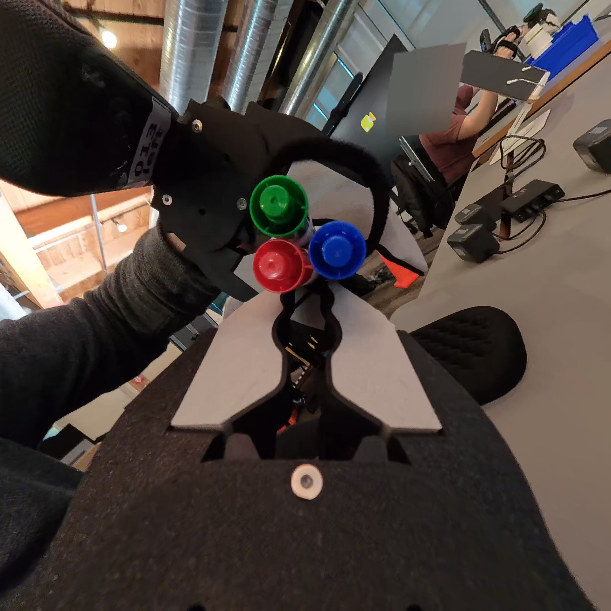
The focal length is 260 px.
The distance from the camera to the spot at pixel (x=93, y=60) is 61 mm.
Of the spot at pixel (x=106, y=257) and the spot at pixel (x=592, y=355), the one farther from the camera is the spot at pixel (x=106, y=257).
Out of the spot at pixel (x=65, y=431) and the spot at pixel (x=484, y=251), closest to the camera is the spot at pixel (x=484, y=251).
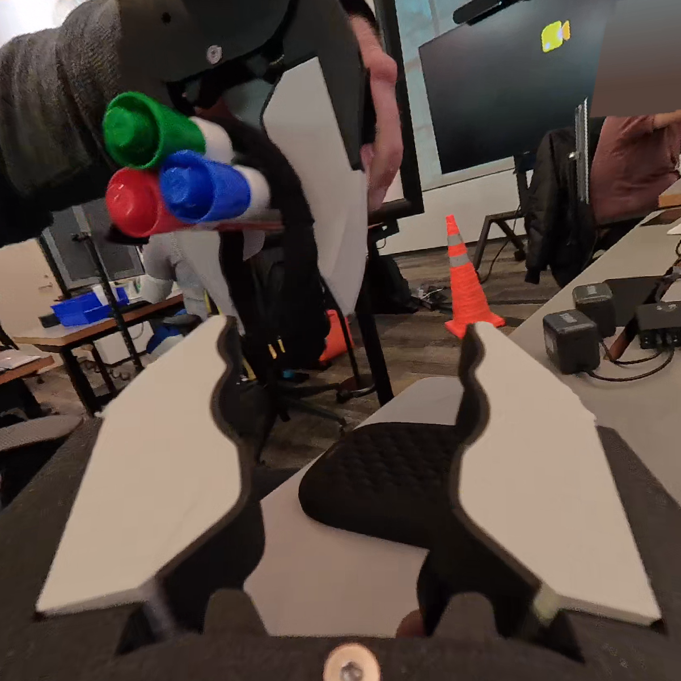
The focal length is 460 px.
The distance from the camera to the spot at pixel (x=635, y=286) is 795 mm.
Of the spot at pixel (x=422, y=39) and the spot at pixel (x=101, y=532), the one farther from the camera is the spot at pixel (x=422, y=39).
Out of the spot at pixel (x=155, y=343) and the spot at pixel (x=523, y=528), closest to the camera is the spot at pixel (x=523, y=528).
